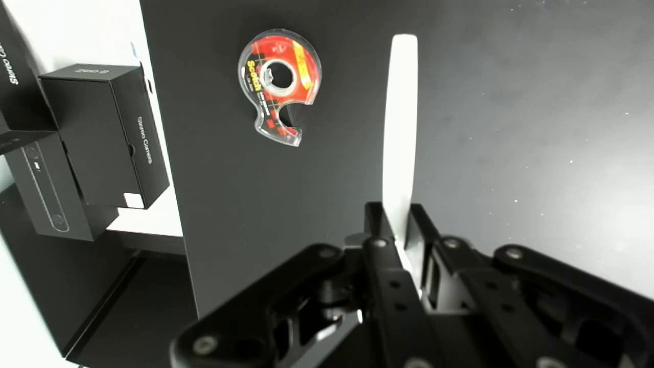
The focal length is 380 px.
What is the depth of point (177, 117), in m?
0.344
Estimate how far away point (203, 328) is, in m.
0.088
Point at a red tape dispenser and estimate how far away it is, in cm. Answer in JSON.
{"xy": [280, 69], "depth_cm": 30.6}
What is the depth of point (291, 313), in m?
0.100
